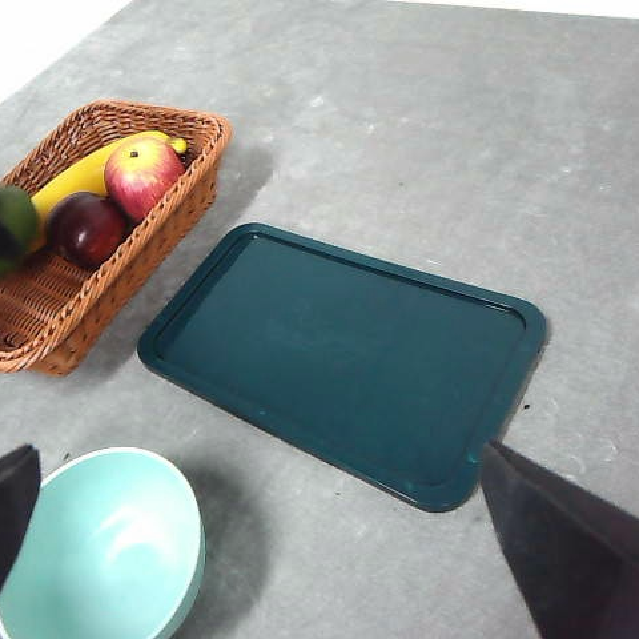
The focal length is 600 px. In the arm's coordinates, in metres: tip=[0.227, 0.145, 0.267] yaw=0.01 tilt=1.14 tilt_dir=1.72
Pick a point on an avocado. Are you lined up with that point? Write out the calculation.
Avocado: at (16, 216)
Spot straight below the gripper: below the picture
Offset right in the picture ≈ -0.239 m
Offset up in the picture ≈ 0.323 m
Picture right, in the arm's axes = (cos(yaw), sin(yaw)) = (cos(0.01), sin(0.01)) = (1.000, 0.010)
Picture up, in the arm's axes = (-sin(yaw), cos(yaw)) = (-0.010, 1.000)
Move = offset right × picture right + offset up × picture up = -0.239 × (1.000, 0.010) + 0.323 × (-0.010, 1.000) = (-0.242, 0.321) m
Target = tip + move = (0.227, 0.145) + (-0.242, 0.321) = (-0.015, 0.466) m
Distance to move = √((-0.242)² + 0.321²) = 0.402 m
Lined up (within 0.02 m)? 0.402 ≥ 0.02, so no
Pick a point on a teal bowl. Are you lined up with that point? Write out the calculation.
Teal bowl: at (104, 546)
Spot straight below the gripper: below the picture
Offset right in the picture ≈ -0.167 m
Offset up in the picture ≈ 0.090 m
Picture right, in the arm's axes = (cos(yaw), sin(yaw)) = (cos(0.01), sin(0.01)) = (1.000, 0.010)
Picture up, in the arm's axes = (-sin(yaw), cos(yaw)) = (-0.010, 1.000)
Move = offset right × picture right + offset up × picture up = -0.167 × (1.000, 0.010) + 0.090 × (-0.010, 1.000) = (-0.168, 0.088) m
Target = tip + move = (0.227, 0.145) + (-0.168, 0.088) = (0.059, 0.233) m
Distance to move = √((-0.168)² + 0.088²) = 0.190 m
Lined up (within 0.02 m)? 0.190 ≥ 0.02, so no
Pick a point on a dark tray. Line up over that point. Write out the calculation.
Dark tray: at (349, 361)
Spot straight below the gripper: below the picture
Offset right in the picture ≈ -0.001 m
Offset up in the picture ≈ 0.201 m
Picture right, in the arm's axes = (cos(yaw), sin(yaw)) = (cos(0.01), sin(0.01)) = (1.000, 0.010)
Picture up, in the arm's axes = (-sin(yaw), cos(yaw)) = (-0.010, 1.000)
Move = offset right × picture right + offset up × picture up = -0.001 × (1.000, 0.010) + 0.201 × (-0.010, 1.000) = (-0.003, 0.201) m
Target = tip + move = (0.227, 0.145) + (-0.003, 0.201) = (0.224, 0.346) m
Distance to move = √((-0.003)² + 0.201²) = 0.201 m
Lined up already (within 0.02 m)? 0.201 ≥ 0.02, so no
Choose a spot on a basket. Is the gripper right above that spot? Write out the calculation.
Basket: at (56, 321)
Spot straight below the gripper: below the picture
Offset right in the picture ≈ -0.195 m
Offset up in the picture ≈ 0.225 m
Picture right, in the arm's axes = (cos(yaw), sin(yaw)) = (cos(0.01), sin(0.01)) = (1.000, 0.010)
Picture up, in the arm's axes = (-sin(yaw), cos(yaw)) = (-0.010, 1.000)
Move = offset right × picture right + offset up × picture up = -0.195 × (1.000, 0.010) + 0.225 × (-0.010, 1.000) = (-0.197, 0.223) m
Target = tip + move = (0.227, 0.145) + (-0.197, 0.223) = (0.030, 0.368) m
Distance to move = √((-0.197)² + 0.223²) = 0.298 m
Lined up (within 0.02 m)? 0.298 ≥ 0.02, so no
